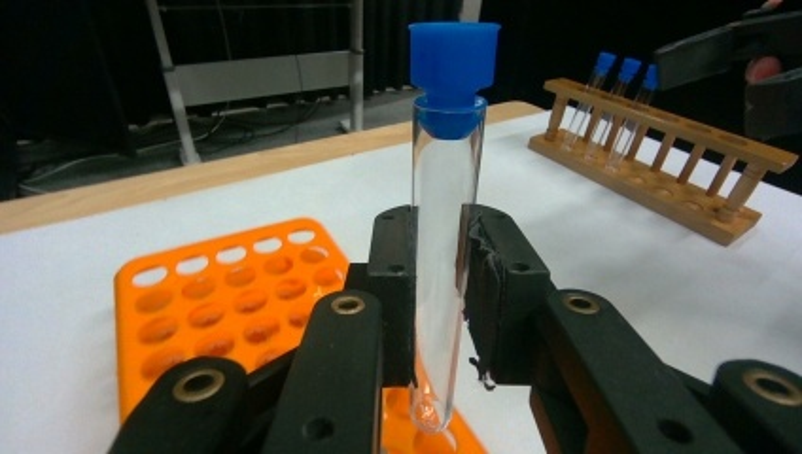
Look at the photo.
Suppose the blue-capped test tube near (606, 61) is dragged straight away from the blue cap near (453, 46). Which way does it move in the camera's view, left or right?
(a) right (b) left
a
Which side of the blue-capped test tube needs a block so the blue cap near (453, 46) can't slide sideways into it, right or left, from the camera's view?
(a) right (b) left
b
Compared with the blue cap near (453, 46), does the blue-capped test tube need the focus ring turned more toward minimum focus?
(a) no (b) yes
a
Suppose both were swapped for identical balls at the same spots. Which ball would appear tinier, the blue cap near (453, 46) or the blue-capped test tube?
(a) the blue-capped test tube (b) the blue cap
a
